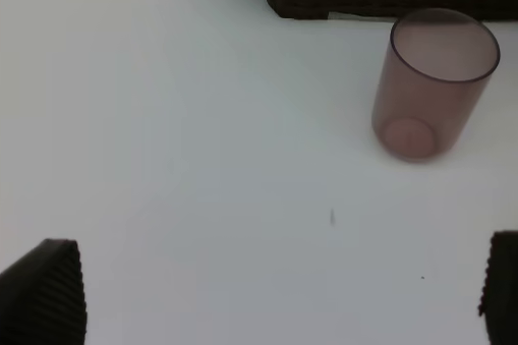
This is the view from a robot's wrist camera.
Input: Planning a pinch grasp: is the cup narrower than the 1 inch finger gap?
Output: No
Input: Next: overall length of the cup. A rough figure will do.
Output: My estimate is 4 inches.
